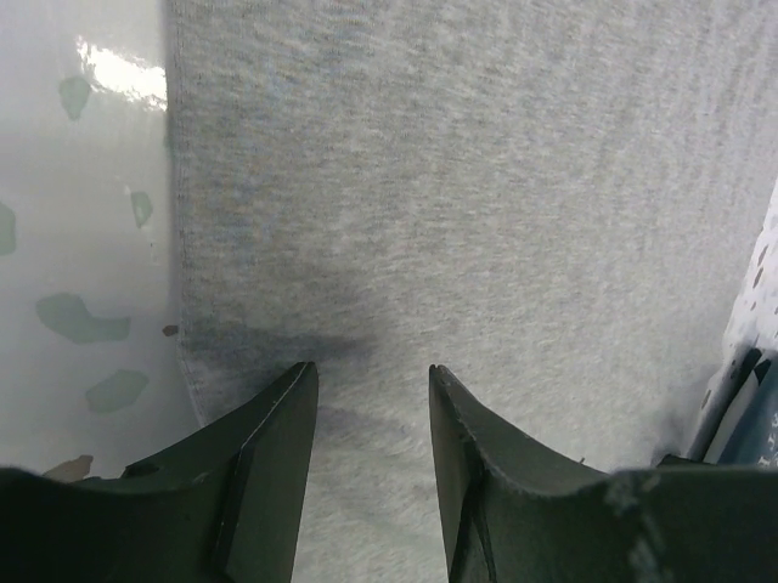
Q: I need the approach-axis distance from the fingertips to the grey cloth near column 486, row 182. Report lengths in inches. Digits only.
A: 2.6
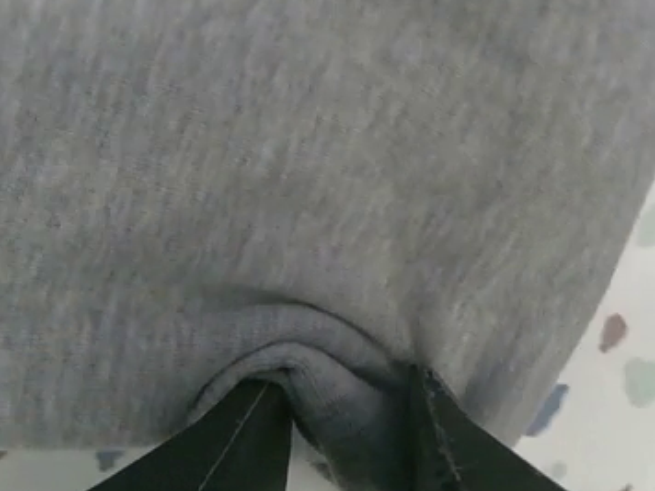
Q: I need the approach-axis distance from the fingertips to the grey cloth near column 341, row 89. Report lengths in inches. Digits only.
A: 1.5
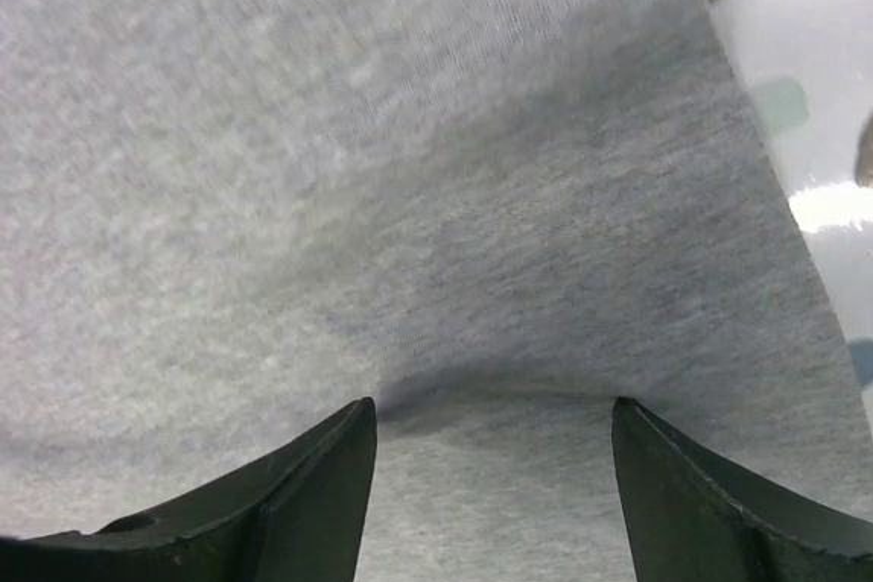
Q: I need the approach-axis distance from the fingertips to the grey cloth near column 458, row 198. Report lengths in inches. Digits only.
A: 1.3
